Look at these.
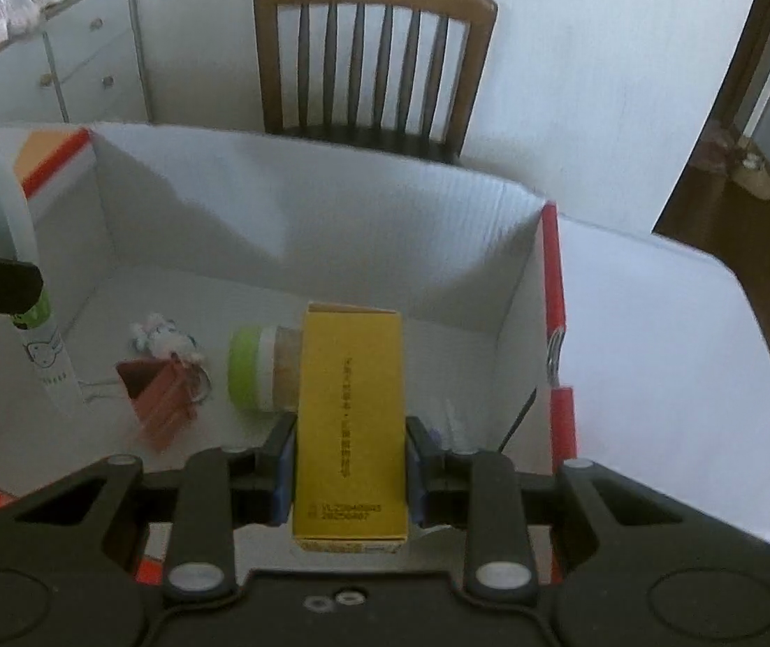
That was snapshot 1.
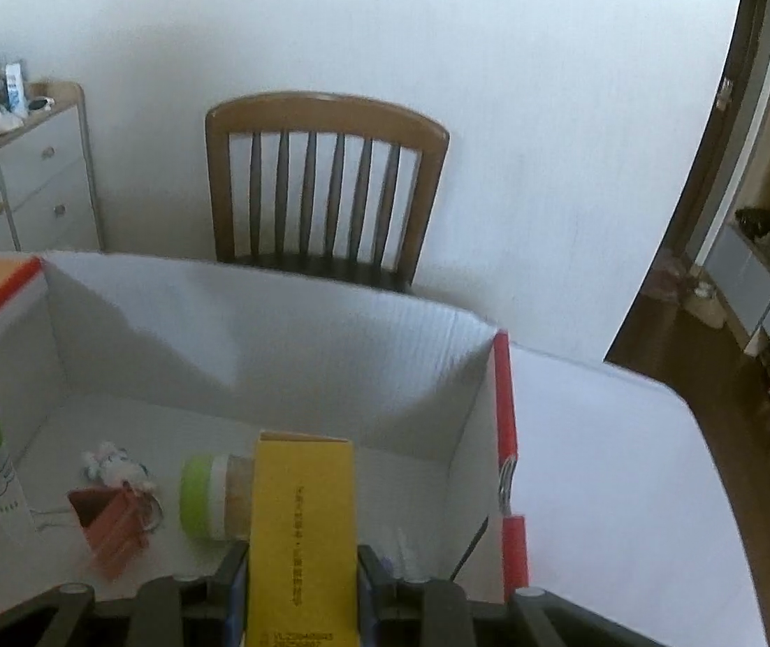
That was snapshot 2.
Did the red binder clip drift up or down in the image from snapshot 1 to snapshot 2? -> down
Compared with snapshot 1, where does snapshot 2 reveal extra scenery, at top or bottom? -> top
